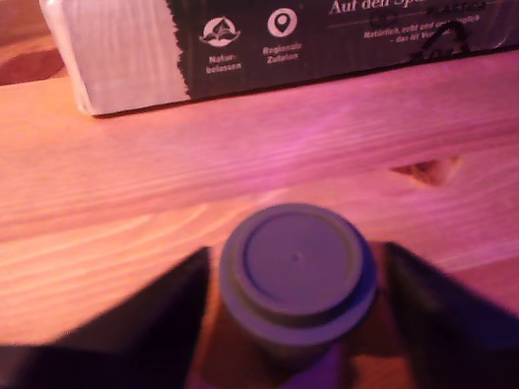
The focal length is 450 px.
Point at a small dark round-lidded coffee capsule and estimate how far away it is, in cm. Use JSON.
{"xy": [297, 268], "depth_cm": 9.8}
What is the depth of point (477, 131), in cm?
18.9
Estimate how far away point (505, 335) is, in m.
0.080
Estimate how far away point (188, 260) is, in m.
0.120
